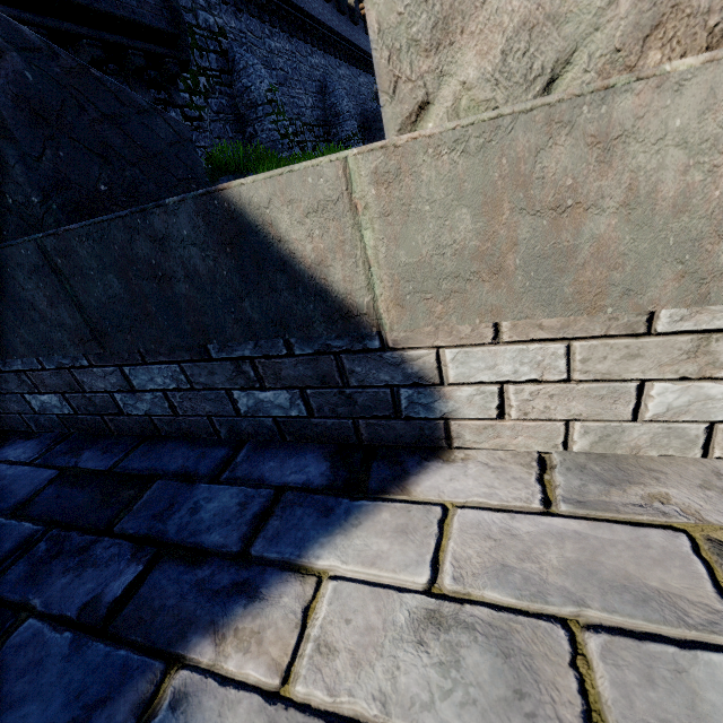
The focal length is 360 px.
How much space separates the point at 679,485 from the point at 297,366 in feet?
4.20

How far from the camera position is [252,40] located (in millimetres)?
16172

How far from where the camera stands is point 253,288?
126cm

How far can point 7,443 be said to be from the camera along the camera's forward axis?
7.45 feet

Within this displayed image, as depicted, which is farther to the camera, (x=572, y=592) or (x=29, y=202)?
(x=29, y=202)

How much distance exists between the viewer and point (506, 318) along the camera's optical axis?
106cm

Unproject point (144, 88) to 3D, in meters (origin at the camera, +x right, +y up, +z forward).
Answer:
(-4.60, 5.77, 7.64)

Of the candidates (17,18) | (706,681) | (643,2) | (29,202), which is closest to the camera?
(706,681)

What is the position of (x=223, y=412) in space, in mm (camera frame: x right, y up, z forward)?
(-643, -239, 1680)

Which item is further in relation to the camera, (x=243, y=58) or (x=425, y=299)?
(x=243, y=58)

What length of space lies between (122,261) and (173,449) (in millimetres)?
906

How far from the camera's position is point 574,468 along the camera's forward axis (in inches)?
46.6

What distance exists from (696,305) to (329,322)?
3.32 feet

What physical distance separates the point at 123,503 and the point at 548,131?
77.9 inches

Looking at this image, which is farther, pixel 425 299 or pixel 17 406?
pixel 17 406

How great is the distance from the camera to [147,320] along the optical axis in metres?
1.50

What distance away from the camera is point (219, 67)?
14.1m

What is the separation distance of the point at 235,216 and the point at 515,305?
0.90m

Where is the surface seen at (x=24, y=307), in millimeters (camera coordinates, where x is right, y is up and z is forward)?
(-1570, 250, 1684)

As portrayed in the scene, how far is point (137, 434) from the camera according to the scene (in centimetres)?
199

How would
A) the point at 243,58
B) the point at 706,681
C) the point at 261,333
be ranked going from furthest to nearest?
the point at 243,58, the point at 261,333, the point at 706,681

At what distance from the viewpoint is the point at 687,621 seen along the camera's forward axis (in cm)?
79

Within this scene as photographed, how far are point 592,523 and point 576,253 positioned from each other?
2.47 ft
